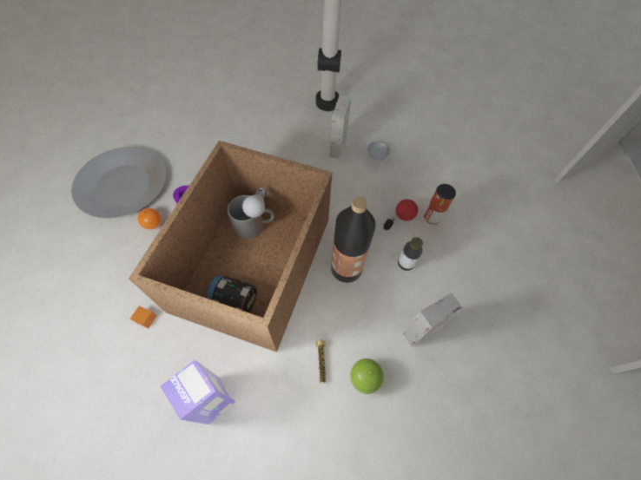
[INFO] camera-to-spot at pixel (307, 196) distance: 0.973 meters
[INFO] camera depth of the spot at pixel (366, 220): 0.753 meters
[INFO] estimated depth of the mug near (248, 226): 0.972 meters
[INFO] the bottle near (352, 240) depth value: 0.773 meters
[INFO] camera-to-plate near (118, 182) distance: 1.114 meters
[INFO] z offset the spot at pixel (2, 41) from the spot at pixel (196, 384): 0.782 meters
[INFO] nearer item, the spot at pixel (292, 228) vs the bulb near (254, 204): the bulb near (254, 204)
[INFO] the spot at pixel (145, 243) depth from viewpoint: 1.019 meters
